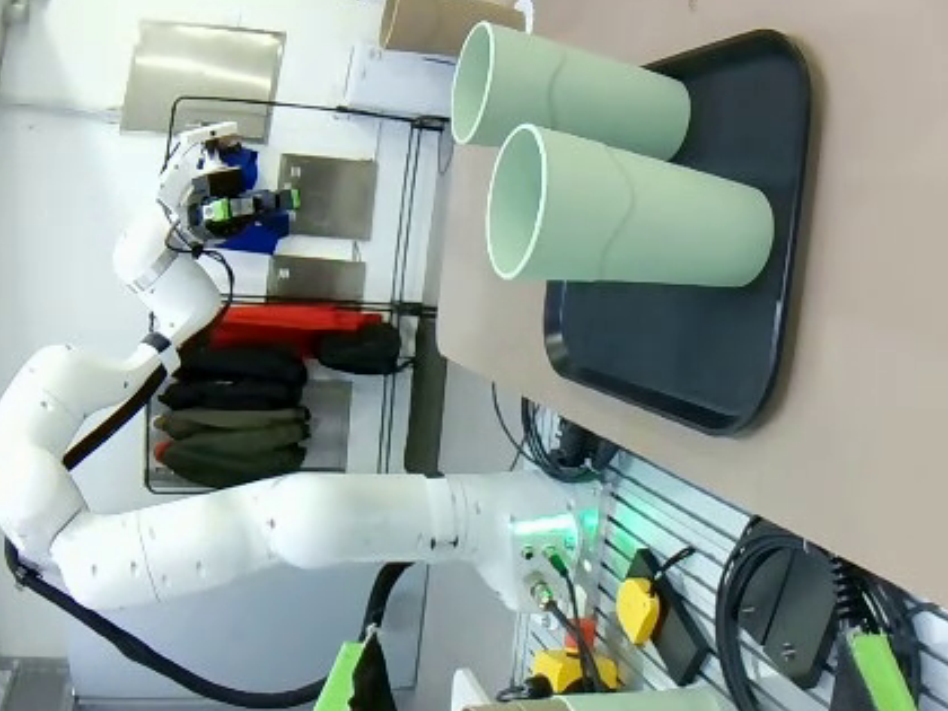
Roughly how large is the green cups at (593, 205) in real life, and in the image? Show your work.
Real size ~ 17.2 cm
Edge pixels: (489, 200), (771, 216)
Apparent size = sqrt((771 - 489)**2 + (216 - 200)**2) = 282 px
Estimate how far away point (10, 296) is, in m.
3.418
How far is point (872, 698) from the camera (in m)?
0.110
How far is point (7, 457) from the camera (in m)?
0.776
